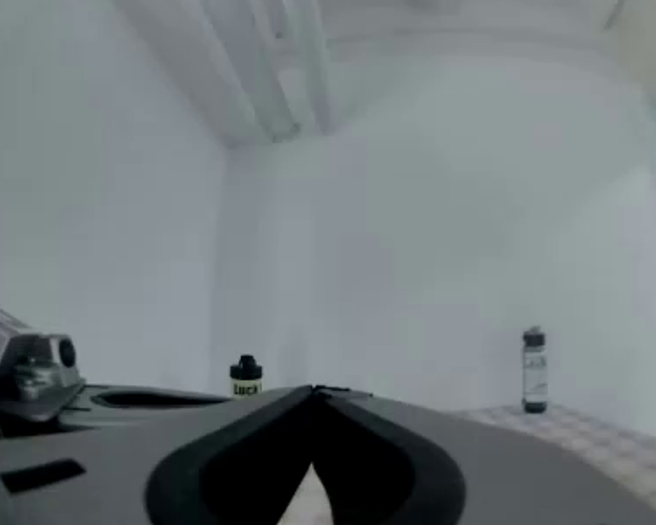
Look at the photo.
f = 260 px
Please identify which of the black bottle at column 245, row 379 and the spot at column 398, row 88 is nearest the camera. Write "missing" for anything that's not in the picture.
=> the black bottle at column 245, row 379
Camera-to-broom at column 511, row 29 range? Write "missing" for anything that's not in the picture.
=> missing
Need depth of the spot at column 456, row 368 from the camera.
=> approx. 0.661 m
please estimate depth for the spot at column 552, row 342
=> approx. 0.584 m
